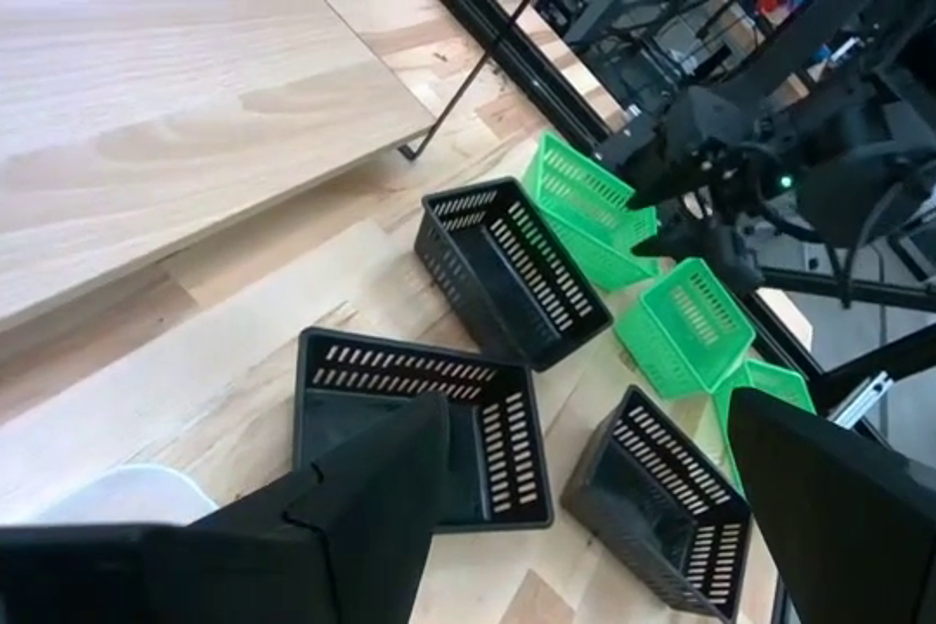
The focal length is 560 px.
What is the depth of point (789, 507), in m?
0.085
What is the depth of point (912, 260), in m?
5.023
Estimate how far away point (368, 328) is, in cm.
39.6
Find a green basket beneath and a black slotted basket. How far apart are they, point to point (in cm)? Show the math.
Green basket beneath: at (768, 375), depth ~ 62.3 cm
Black slotted basket: at (649, 494), depth ~ 48.6 cm
Difference in the image plane ~ 18.4 cm
Depth difference = 62.3 - 48.6 = 13.7 cm
Straight-line distance = sqrt(difference in the image plane**2 + depth difference**2) = sqrt(18.4**2 + 13.7**2) = 22.9 cm
